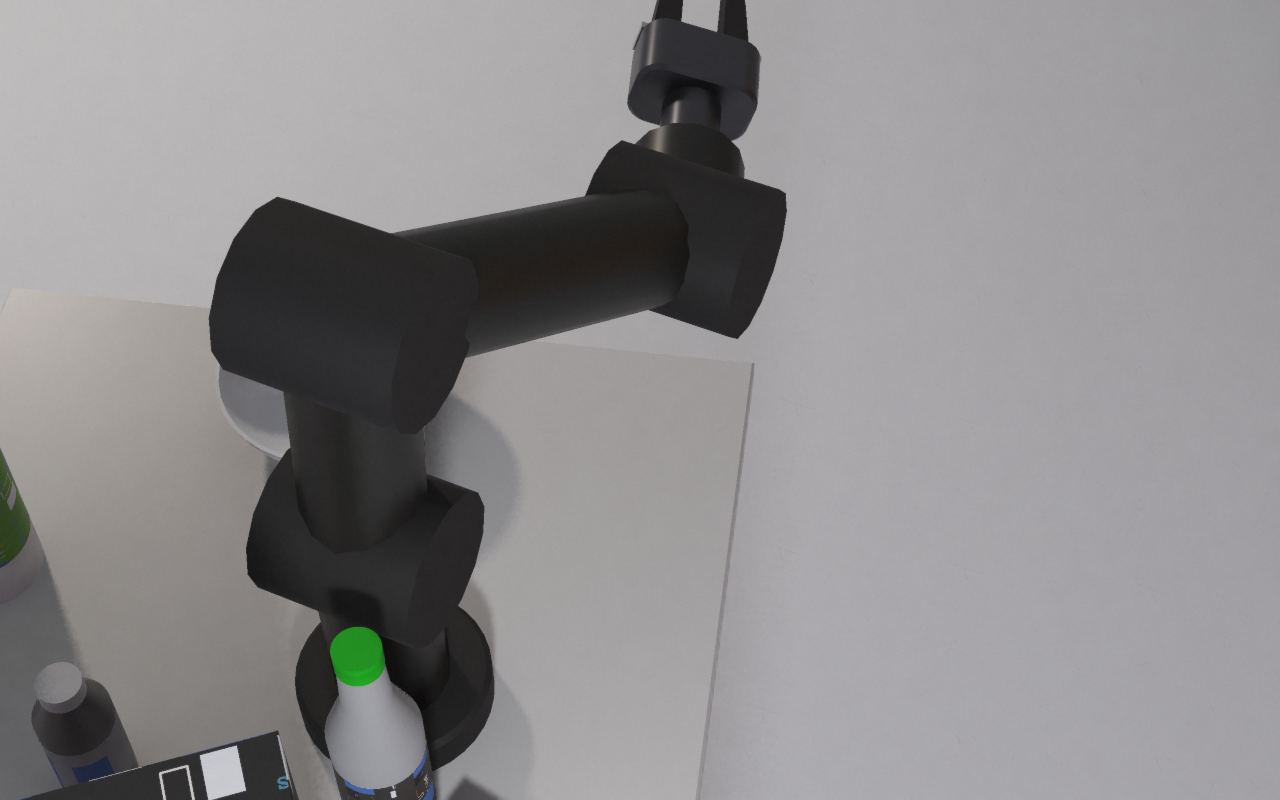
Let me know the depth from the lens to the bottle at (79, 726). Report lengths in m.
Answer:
1.29
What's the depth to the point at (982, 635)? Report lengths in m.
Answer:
2.21
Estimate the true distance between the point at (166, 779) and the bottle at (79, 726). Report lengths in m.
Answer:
0.28
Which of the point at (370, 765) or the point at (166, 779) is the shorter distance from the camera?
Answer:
point at (166, 779)
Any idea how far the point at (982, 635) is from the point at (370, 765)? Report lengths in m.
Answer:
1.13
